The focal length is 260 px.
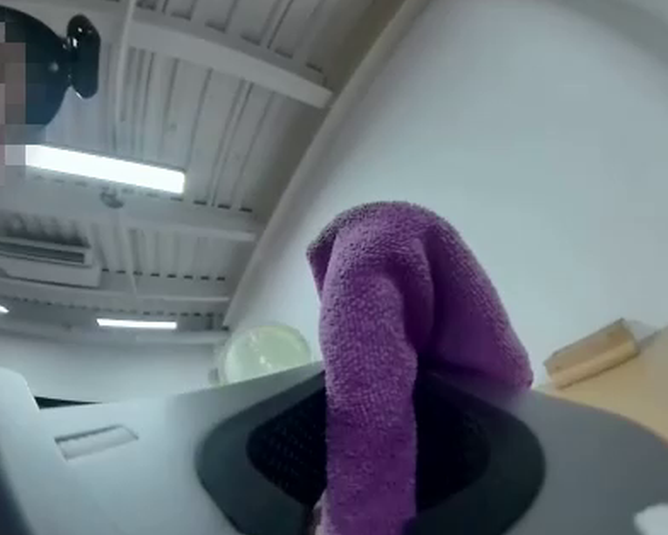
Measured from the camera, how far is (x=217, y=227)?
8.076 ft

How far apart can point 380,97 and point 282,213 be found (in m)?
1.330

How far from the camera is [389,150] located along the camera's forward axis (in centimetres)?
118.9

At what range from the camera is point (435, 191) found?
3.161 ft

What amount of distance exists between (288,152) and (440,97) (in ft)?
4.667

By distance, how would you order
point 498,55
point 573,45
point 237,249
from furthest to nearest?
1. point 237,249
2. point 498,55
3. point 573,45

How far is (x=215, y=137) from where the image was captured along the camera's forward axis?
72.85 inches

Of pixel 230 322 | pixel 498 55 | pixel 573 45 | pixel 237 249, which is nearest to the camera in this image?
pixel 573 45

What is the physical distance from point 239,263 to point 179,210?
121.4 cm

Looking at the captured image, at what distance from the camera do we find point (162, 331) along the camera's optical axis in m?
3.753

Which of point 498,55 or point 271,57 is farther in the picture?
point 271,57

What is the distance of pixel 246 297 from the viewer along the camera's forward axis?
11.149 ft

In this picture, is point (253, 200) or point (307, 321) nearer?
point (307, 321)

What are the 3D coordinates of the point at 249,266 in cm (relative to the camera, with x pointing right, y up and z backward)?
(-94.9, 0.0, -291.5)

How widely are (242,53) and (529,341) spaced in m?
1.879

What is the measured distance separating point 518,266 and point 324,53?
69.08 inches

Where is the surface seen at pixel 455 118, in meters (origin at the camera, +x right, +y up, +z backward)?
(0.477, 0.597, -0.853)

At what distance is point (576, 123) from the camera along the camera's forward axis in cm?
47.9

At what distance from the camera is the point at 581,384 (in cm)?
40.9

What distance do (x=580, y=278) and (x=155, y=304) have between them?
15.626 ft

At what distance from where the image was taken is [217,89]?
59.69 inches

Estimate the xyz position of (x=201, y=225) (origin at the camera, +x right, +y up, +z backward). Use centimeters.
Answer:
(-127.5, 37.3, -239.0)

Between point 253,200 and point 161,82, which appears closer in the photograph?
point 161,82
